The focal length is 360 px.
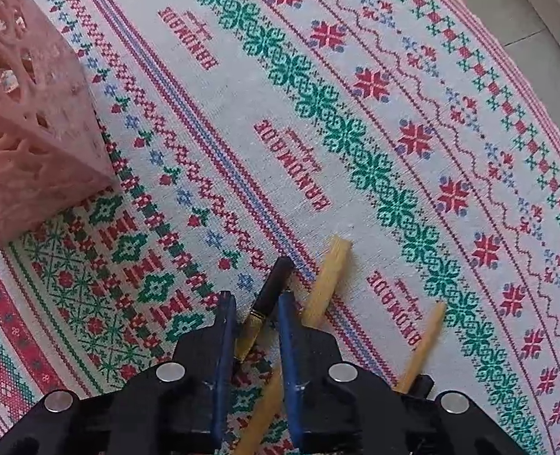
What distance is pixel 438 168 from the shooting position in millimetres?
140

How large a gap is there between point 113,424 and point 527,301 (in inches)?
6.72

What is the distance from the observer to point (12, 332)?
0.400 ft

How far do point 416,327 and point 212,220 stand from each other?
0.09 m

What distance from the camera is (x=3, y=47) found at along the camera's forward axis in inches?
2.33

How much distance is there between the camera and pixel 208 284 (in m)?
0.13

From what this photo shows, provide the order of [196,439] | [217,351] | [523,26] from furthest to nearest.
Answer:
[523,26]
[217,351]
[196,439]

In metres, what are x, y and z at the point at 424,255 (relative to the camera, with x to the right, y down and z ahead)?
(0.058, 0.011, 0.138)

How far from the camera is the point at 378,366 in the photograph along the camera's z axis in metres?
0.13

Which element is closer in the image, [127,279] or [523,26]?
[127,279]

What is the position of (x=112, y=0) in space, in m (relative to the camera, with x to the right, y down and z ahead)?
(-0.079, -0.108, 0.135)

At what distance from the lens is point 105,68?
13.3 centimetres

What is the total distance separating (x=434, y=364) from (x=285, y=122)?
11.7cm

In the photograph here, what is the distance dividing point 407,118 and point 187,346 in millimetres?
120

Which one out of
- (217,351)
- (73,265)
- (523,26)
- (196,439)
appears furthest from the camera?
(523,26)

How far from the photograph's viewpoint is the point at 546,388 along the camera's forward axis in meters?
0.14

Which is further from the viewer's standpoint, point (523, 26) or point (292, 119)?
point (523, 26)

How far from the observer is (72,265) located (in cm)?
12.6

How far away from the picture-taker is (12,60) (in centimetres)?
6.3

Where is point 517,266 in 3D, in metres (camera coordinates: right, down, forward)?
(0.110, 0.019, 0.141)

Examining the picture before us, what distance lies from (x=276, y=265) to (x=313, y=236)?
1.7cm

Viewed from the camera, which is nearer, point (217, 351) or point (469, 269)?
point (217, 351)

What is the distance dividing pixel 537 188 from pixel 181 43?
6.97 inches
